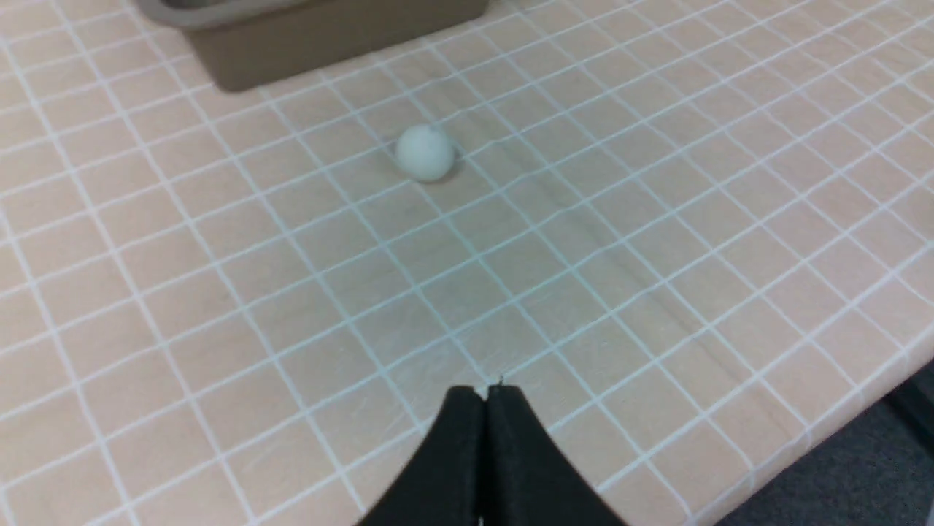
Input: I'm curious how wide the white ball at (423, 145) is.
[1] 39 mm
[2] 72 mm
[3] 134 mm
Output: 1
